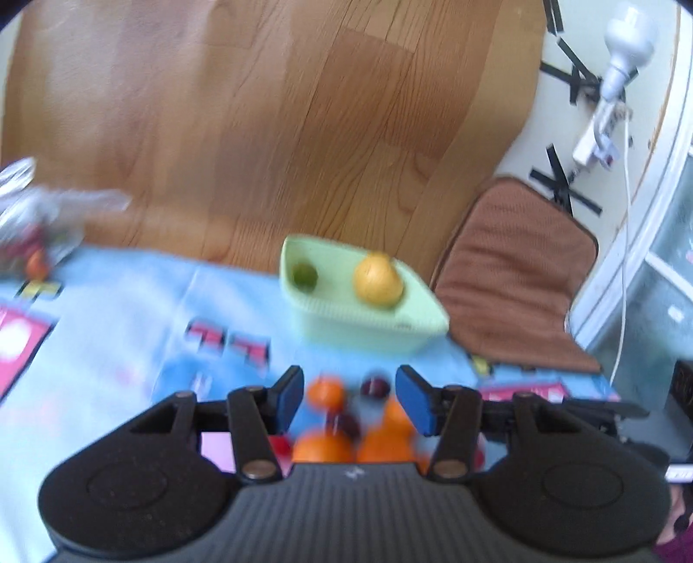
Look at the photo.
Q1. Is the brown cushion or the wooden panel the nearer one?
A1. the wooden panel

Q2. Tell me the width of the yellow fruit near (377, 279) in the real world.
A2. 58 mm

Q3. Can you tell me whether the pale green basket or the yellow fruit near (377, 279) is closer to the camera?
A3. the pale green basket

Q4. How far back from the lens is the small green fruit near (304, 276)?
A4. 391 mm

